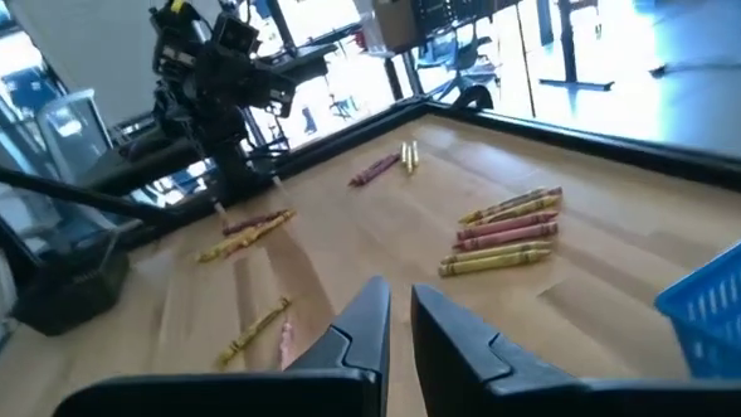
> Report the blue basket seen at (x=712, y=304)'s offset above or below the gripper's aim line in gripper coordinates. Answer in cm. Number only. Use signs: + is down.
5.2
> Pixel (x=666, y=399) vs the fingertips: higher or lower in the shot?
lower
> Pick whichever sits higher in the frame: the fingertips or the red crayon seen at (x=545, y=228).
the red crayon seen at (x=545, y=228)
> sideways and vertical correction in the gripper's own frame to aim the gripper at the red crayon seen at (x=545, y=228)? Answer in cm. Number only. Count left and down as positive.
-14.0, 6.9
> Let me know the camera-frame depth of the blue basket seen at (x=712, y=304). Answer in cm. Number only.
20.4
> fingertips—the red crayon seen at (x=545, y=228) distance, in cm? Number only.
28.1
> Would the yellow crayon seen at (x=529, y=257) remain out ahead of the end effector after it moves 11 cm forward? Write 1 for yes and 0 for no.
1
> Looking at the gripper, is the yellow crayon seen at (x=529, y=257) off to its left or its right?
right
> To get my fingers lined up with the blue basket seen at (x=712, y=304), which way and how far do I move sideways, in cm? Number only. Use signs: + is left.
-16.2
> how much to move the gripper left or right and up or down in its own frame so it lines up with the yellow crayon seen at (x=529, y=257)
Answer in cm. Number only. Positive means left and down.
-11.8, 8.3
